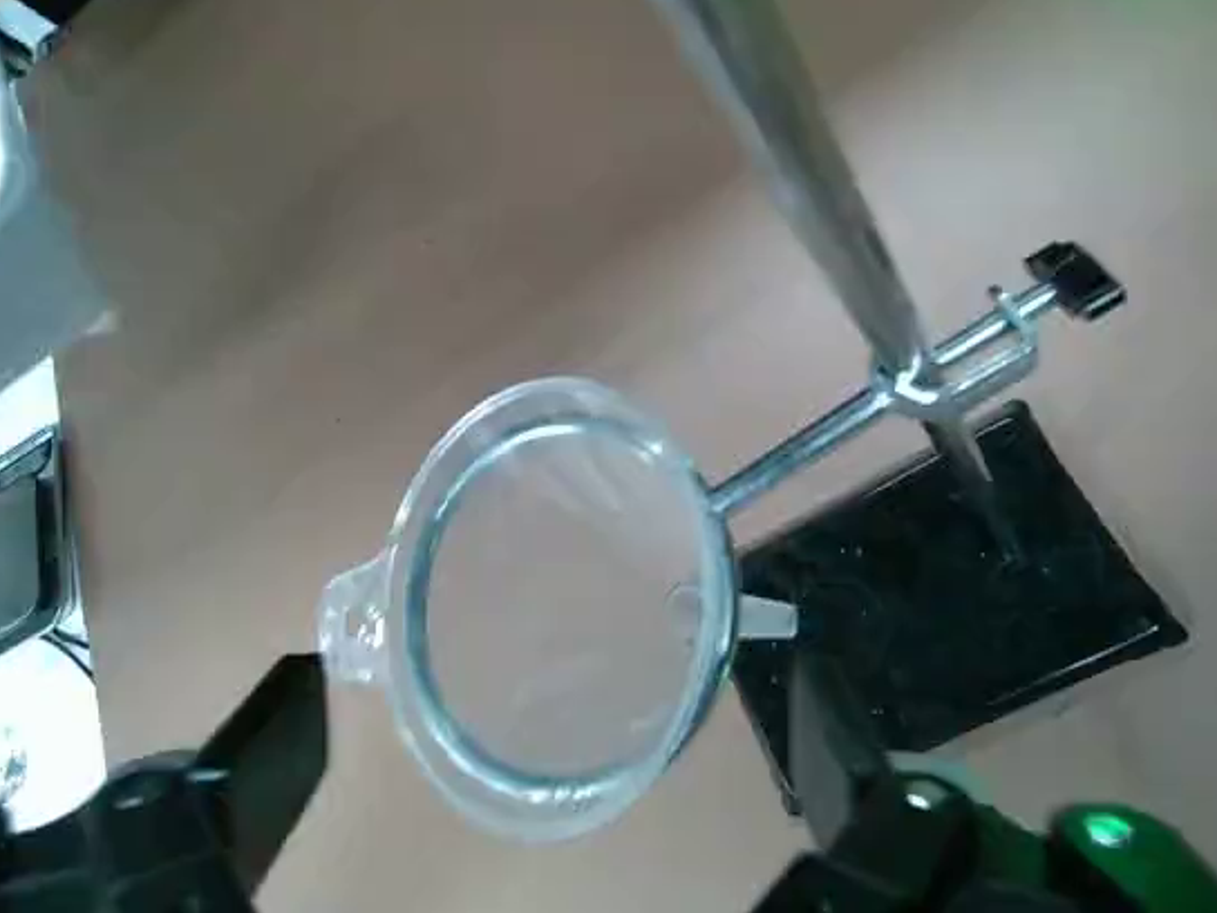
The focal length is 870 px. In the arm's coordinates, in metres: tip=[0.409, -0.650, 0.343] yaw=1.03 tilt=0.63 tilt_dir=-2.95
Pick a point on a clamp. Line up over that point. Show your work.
Clamp: pixel (949, 383)
Where the gripper would land: (620, 678)
Error right in the image ≈ 0.069 m
Error up in the image ≈ 0.051 m
Image right, in the arm's axes = (cos(yaw), sin(yaw)) = (cos(1.03), sin(1.03)) = (0.515, 0.857)
Image up, in the arm's axes = (-sin(yaw), cos(yaw)) = (-0.857, 0.515)
Move = error right × image right + error up × image up = 0.069 × (0.515, 0.857) + 0.051 × (-0.857, 0.515) = (-0.008, 0.085) m
Target = tip + move = (0.409, -0.650) + (-0.008, 0.085) = (0.401, -0.565) m
Distance to move = √((-0.008)² + 0.085²) = 0.085 m
Lined up already (within 0.02 m)? 0.085 ≥ 0.02, so no
